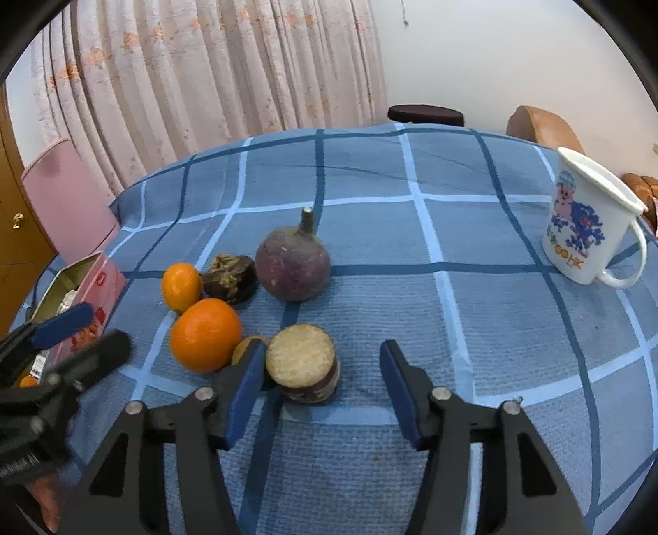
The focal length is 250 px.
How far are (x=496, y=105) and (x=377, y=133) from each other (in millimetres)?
2227

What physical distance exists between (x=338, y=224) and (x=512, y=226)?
0.583 ft

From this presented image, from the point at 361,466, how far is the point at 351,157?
11.55 inches

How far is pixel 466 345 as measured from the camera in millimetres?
127

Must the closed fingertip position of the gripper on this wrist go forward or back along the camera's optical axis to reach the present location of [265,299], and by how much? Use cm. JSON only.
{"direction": "forward", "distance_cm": 5.1}

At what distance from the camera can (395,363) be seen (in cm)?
9.4

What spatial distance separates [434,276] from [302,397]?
0.12 meters

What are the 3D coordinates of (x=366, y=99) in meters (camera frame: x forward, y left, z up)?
(1.687, -0.376, 1.526)

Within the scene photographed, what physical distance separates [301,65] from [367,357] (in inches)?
67.59

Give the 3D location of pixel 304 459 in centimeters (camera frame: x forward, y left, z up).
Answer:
(10.2, 0.8, -8.8)

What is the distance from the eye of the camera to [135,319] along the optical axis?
7.34 inches

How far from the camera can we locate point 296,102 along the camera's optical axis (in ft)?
4.07

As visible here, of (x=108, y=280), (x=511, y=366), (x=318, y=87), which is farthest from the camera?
(x=318, y=87)

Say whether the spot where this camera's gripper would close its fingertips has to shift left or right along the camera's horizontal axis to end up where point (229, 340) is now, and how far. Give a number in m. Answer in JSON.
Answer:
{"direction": "left", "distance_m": 0.051}

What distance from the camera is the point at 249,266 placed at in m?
0.18

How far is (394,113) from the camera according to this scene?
1.52 m

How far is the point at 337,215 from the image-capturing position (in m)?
0.24

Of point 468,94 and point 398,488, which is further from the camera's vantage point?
point 468,94

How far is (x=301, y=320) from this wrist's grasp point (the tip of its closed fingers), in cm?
3.8

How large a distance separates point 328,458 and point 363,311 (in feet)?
0.30

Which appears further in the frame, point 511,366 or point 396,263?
point 396,263

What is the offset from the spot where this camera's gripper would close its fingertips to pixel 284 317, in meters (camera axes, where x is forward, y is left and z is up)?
(0.038, 0.026, 0.013)

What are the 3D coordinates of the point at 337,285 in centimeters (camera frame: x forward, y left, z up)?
(17.7, -1.1, -0.3)

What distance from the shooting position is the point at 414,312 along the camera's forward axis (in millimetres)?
151

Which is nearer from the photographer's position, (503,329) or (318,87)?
(503,329)

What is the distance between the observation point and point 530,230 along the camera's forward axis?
0.19 metres

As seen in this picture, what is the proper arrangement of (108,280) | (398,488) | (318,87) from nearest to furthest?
(398,488)
(108,280)
(318,87)
